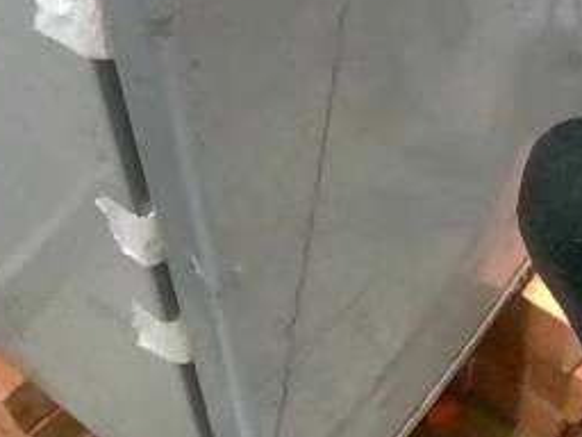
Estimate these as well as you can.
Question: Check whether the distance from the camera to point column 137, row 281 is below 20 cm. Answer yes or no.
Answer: No.

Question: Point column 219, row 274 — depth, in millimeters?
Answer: Approx. 420 mm.

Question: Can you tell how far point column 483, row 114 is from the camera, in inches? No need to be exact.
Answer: Approx. 23 in.

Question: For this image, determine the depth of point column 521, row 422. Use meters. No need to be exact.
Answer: Approx. 0.90 m.

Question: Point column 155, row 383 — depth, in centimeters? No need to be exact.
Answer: Approx. 53 cm.

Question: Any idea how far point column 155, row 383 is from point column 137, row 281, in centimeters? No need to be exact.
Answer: Approx. 10 cm.

